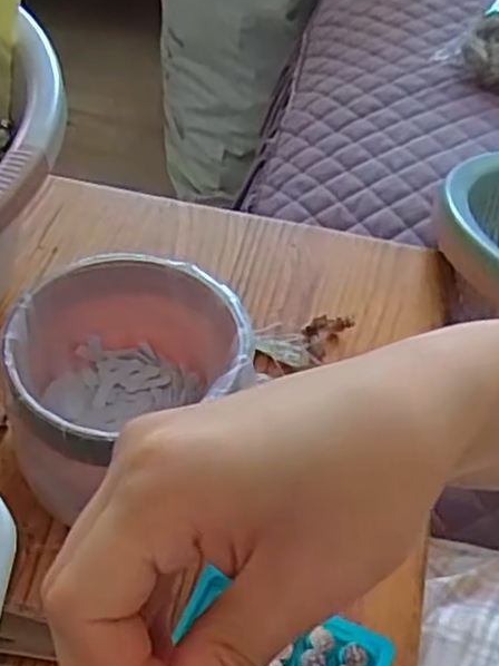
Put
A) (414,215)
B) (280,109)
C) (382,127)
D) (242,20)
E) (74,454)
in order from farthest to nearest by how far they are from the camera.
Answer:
1. (242,20)
2. (280,109)
3. (382,127)
4. (414,215)
5. (74,454)

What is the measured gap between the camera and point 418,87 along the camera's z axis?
827mm

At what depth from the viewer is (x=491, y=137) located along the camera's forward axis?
2.539 feet

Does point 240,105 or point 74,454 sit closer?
point 74,454

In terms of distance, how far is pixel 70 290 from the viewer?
16.11 inches

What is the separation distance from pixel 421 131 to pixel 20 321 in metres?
0.525

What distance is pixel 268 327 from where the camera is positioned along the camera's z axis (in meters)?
0.485

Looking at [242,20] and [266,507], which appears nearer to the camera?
[266,507]

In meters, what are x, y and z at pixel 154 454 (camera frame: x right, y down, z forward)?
(-0.020, 0.026, 0.163)

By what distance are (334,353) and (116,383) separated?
0.137 m

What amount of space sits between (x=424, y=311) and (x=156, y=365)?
182mm

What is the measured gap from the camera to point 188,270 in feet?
1.327

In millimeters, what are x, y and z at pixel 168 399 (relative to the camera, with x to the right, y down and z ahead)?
(-45, 37, 433)

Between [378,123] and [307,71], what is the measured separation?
0.147 m

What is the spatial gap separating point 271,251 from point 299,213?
19.2 cm

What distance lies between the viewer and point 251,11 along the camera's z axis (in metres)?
1.131

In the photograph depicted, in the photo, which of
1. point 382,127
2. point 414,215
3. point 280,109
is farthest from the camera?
point 280,109

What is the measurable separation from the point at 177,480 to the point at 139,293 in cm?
27.5

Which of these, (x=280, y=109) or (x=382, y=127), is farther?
(x=280, y=109)

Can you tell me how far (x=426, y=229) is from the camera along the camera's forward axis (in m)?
0.700

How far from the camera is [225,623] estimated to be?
0.559 feet

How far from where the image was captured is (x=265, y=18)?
1.130m

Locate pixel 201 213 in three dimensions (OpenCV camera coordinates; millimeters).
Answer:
(-35, -83, 562)
